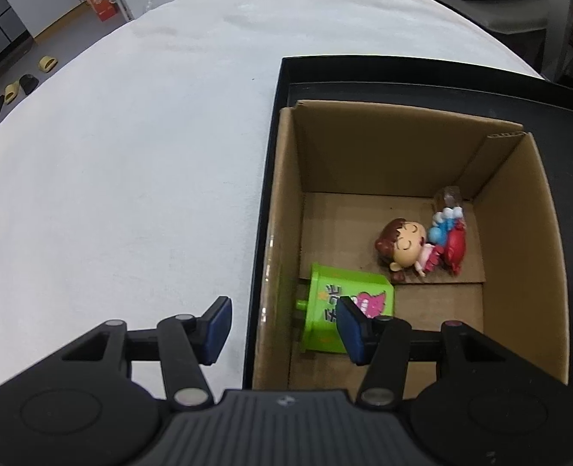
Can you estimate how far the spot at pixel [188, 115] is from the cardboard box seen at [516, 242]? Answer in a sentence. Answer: A string stretched from the cardboard box seen at [516, 242] to the spot at pixel [188, 115] would measure 31.6 cm.
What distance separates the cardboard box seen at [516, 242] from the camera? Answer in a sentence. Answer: The cardboard box seen at [516, 242] has a depth from the camera of 15.9 cm.
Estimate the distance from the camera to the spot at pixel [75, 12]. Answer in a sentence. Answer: The spot at pixel [75, 12] lies at roughly 152.2 cm from the camera.
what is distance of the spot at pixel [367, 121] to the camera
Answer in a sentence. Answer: The distance between the camera and the spot at pixel [367, 121] comes out to 16.6 cm.
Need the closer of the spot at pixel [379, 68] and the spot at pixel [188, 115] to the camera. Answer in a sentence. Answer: Out of the spot at pixel [379, 68] and the spot at pixel [188, 115], closest to the camera is the spot at pixel [379, 68].
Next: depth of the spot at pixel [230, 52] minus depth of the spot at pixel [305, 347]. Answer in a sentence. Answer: The front-to-back separation from the spot at pixel [305, 347] back to the spot at pixel [230, 52] is 17.4 cm.
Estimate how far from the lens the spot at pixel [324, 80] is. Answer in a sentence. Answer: The depth of the spot at pixel [324, 80] is 29.0 cm.
